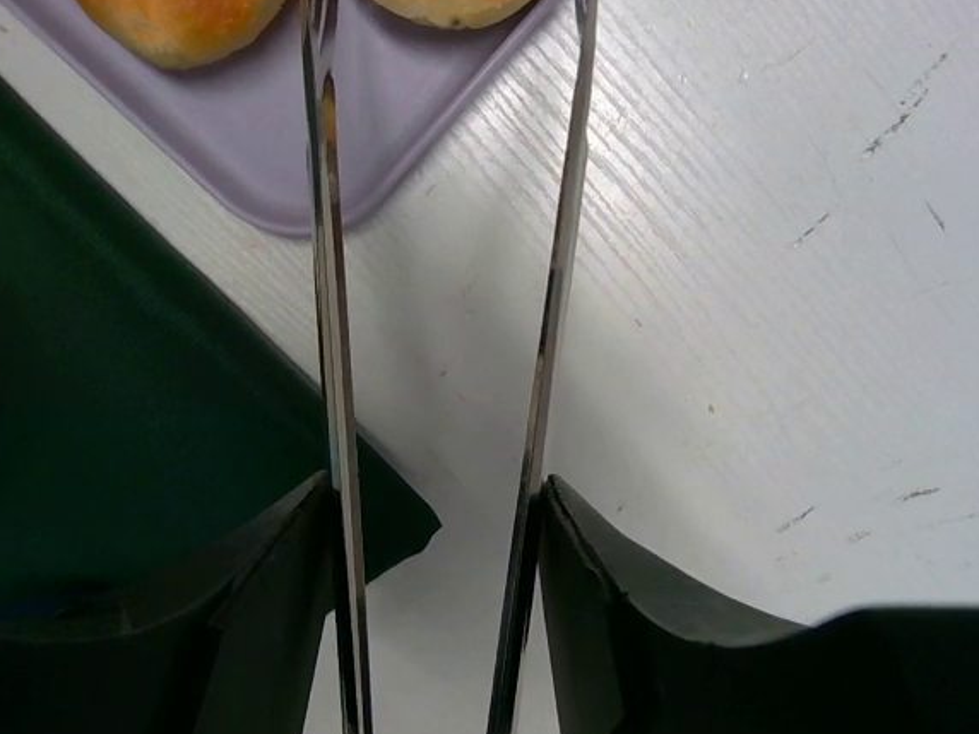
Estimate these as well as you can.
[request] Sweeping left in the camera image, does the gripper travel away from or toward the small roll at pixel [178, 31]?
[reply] toward
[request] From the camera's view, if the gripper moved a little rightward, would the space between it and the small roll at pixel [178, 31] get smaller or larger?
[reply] larger
